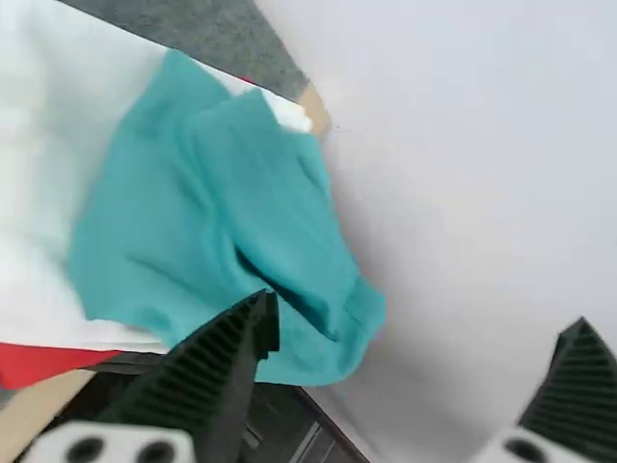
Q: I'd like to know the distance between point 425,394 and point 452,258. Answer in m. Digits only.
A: 0.213
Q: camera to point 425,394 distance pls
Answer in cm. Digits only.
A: 52.7
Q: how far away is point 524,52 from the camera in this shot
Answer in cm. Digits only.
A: 28.9
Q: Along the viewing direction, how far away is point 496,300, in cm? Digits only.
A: 39.6
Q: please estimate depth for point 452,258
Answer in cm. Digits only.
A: 40.3
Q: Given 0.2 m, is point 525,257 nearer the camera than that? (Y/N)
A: N
